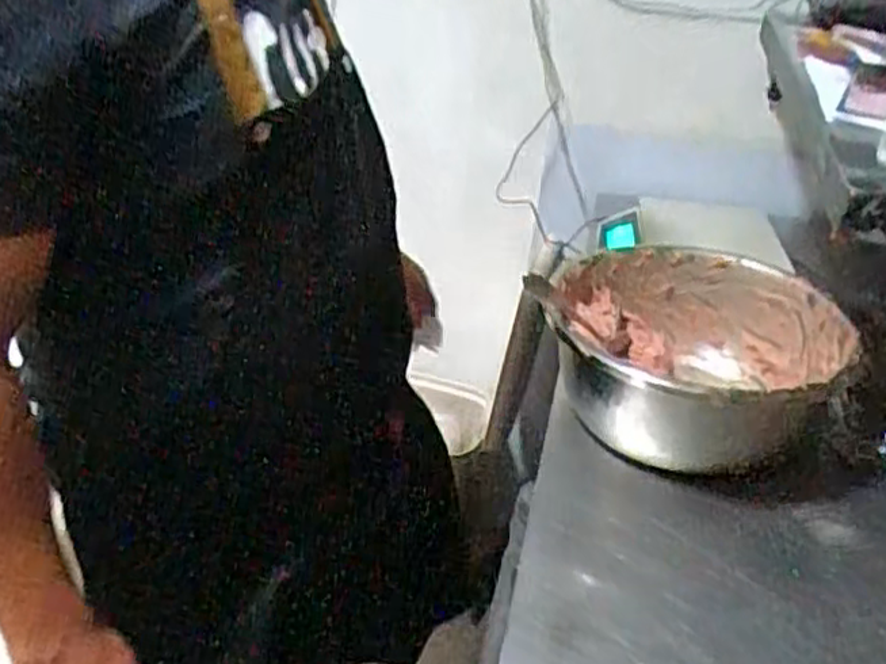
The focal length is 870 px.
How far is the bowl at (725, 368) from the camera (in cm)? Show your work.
Edges: (559, 360), (858, 360)
Physical span: about 29.7 cm
Span in the image = 858 - 559 = 299 px
Depth = focal length * physical span / span in the image = 870 * 29.7 / 299 = 86.4 cm
